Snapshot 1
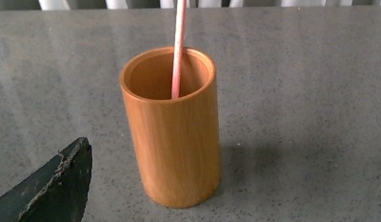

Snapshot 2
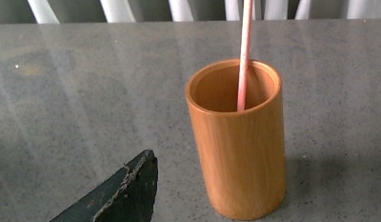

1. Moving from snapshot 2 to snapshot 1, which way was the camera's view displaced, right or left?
Right
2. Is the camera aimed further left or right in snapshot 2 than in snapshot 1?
Left
